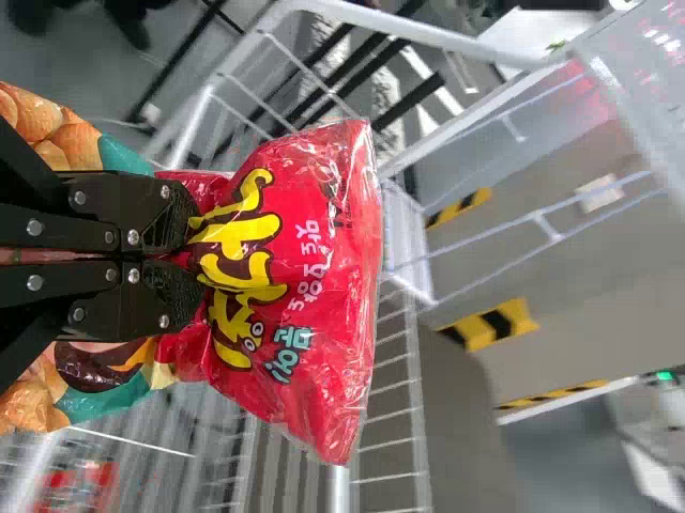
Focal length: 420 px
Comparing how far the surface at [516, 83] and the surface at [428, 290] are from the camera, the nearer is the surface at [516, 83].
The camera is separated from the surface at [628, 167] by one hundred forty-seven centimetres.
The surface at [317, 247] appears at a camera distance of seventeen centimetres.
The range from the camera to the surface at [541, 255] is one hundred fifty-five centimetres.
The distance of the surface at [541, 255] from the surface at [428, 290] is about forty-four centimetres.
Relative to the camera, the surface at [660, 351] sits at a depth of one hundred sixty-two centimetres.
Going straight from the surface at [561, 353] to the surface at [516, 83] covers one hundred forty-five centimetres.
